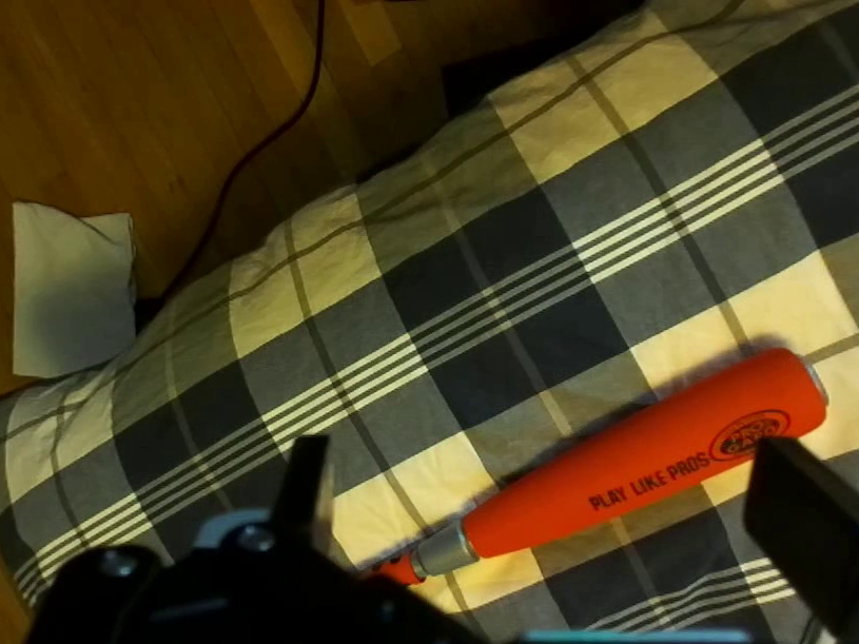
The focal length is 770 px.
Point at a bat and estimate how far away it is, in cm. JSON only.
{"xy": [639, 464], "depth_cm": 60.4}
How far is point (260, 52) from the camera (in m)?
1.272
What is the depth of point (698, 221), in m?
0.608
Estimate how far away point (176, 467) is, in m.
0.748
